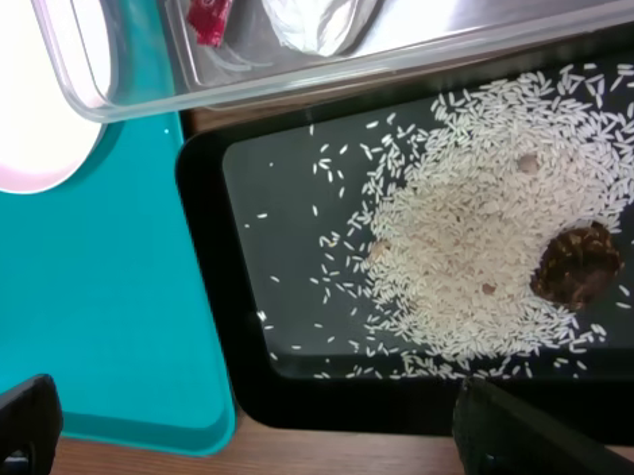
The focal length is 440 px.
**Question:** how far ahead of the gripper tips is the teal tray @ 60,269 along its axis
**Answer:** approximately 24.0 centimeters

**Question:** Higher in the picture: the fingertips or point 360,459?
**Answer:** the fingertips

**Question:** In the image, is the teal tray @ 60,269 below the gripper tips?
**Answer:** no

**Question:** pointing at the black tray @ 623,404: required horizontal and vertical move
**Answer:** right 19.2 centimeters, down 10.1 centimeters

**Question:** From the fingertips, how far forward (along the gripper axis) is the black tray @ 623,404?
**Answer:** approximately 10.0 centimeters

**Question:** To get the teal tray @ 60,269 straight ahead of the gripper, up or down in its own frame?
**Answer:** down

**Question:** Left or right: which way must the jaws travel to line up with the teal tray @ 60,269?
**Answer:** left

